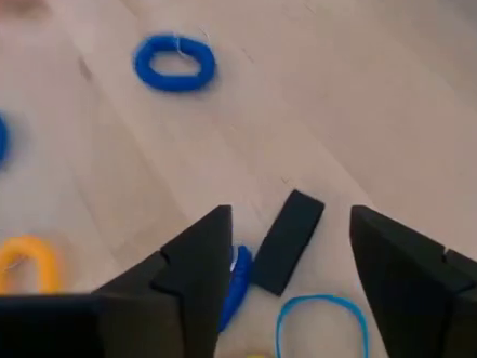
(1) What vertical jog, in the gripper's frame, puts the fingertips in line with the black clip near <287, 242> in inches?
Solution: Just 2.0 inches down.
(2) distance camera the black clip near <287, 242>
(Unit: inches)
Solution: 7.3 inches.
